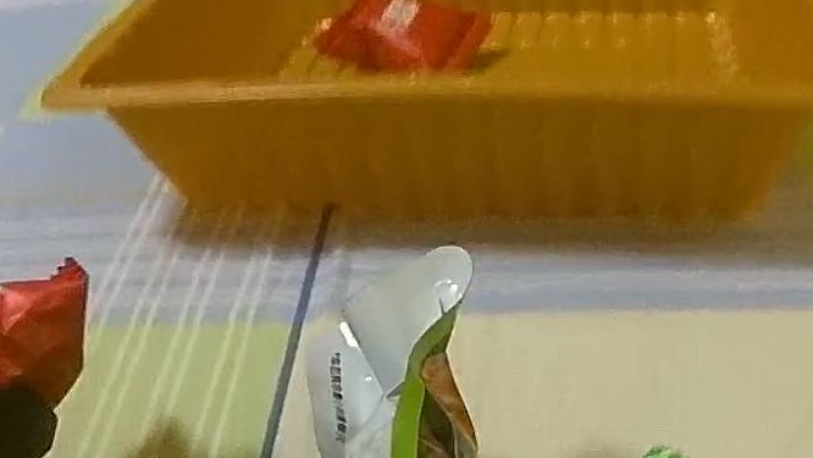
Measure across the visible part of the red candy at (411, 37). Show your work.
Actual size ~ 6.4 cm
Opposite edges: (339, 16), (475, 56)
Size in pixels = sqrt((475 - 339)**2 + (56 - 16)**2) = 142 px
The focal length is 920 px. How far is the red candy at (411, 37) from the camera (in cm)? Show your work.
Depth = focal length * actual size / size in pixels = 920 * 6.4 / 142 = 41.5 cm
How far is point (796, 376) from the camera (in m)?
0.24
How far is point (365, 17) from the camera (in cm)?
39.0
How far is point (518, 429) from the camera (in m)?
0.24
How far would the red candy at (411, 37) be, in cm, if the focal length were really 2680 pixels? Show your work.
Depth = focal length * actual size / size in pixels = 2680 * 6.4 / 142 = 120.8 cm
